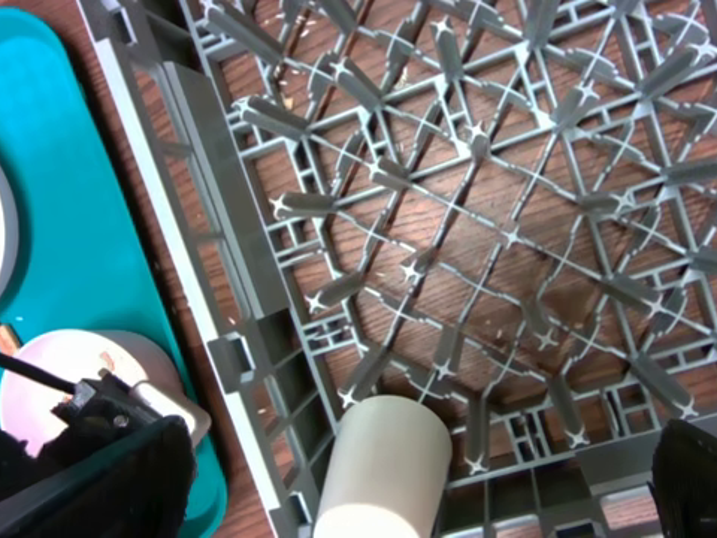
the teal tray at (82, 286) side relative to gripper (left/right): left
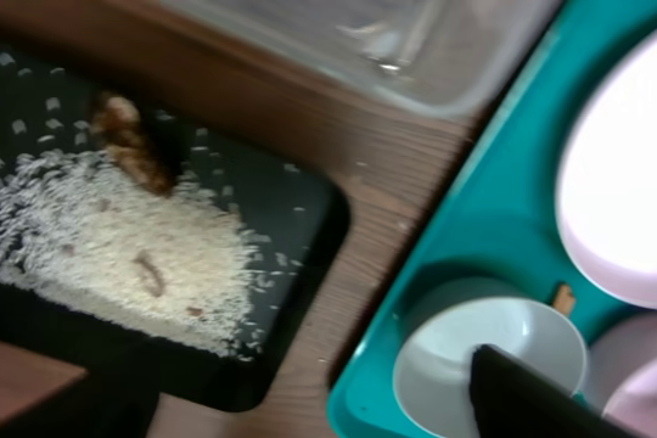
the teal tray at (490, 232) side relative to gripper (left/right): right
